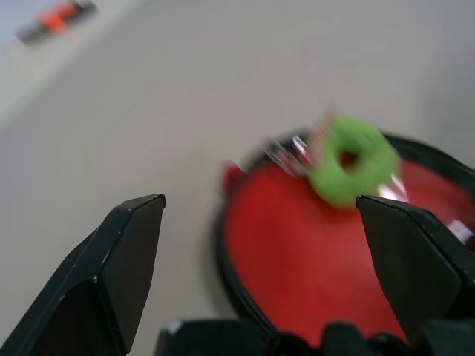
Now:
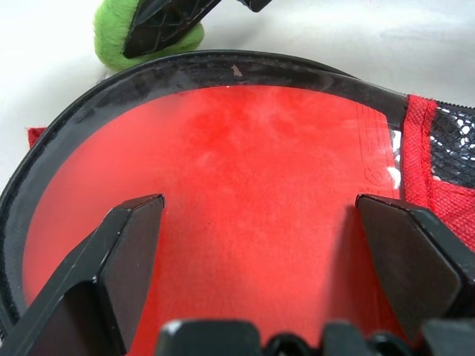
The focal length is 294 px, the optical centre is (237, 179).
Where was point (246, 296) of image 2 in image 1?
out of view
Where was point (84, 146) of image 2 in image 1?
[237, 246]
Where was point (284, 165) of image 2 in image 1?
hidden
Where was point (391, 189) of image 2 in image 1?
hidden
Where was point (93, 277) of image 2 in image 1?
on the gripper
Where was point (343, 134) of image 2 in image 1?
hidden
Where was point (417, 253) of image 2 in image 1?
on the gripper
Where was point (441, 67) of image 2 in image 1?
out of view
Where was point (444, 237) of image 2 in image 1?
on the gripper
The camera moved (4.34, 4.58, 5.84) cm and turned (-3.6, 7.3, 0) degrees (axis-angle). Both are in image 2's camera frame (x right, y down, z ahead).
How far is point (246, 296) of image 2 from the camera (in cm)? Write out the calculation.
Same point in image 1: out of view, so can't triangulate
Depth ≈ 9.3 cm
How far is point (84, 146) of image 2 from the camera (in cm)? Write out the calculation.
Same point in image 1: (237, 246)
Lens distortion: small
Corrected for the turn = (237, 246) rotated by (3.6, -7.3, 0) degrees = (200, 227)
Shift in x = 200 - 84 = 116 px
Pixels from centre = 200 - 237 = -37 px
Depth = (focal length × move right - pixels from centre × move ahead) / shift = (294 × 4.34 - (-37) × 5.84) / 116 = (1275.96 - (-216.08)) / 116 = 1492.04 / 116 = 12.9 cm
